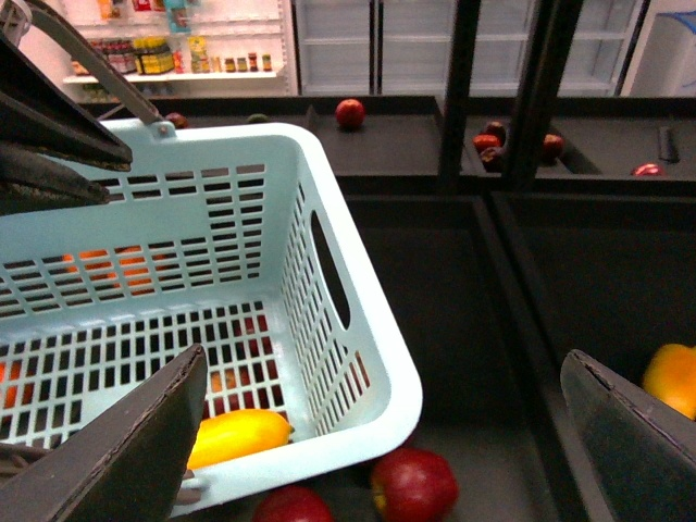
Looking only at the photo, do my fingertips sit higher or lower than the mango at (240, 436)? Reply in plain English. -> The fingertips are higher in the photo.
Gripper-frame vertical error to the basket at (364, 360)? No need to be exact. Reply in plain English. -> In the tool frame, the vertical correction needed to align with the basket at (364, 360) is 11 centimetres down.
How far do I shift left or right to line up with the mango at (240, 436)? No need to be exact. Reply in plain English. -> The left/right gap between the gripper fingers and the mango at (240, 436) measures 9 centimetres to the left.
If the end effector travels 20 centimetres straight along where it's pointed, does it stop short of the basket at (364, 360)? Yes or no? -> No
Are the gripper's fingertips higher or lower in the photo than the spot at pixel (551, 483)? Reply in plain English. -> The gripper's fingertips are higher in the photo.
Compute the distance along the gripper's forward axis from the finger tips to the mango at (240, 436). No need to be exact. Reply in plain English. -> Looking down the gripper's axis, the fingertips are behind the mango at (240, 436) by 14 centimetres.
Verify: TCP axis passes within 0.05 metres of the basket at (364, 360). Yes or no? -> No
